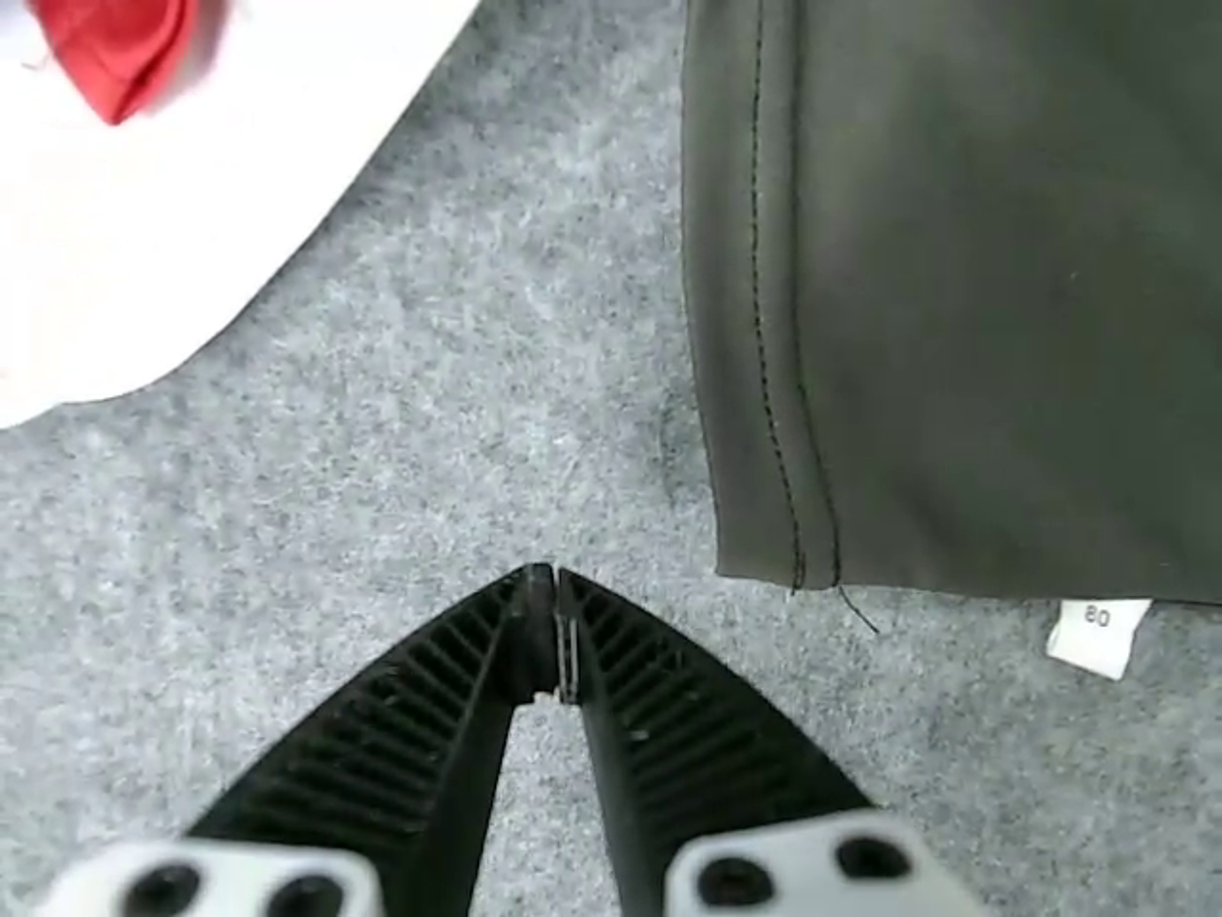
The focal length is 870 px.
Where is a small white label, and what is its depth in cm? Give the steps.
Pixel: (1098, 635)
Endpoints: (1061, 613), (1132, 641)
Size in pixels = √((1132 - 1061)² + (641 - 613)²) = 76 px
Real size ≈ 1.5 cm
Distance from the camera = focal length × real size / size in pixels = 870 × 1.5 / 76 = 17.2 cm
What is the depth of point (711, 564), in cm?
16.3
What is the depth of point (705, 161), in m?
0.144
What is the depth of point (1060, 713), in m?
0.169
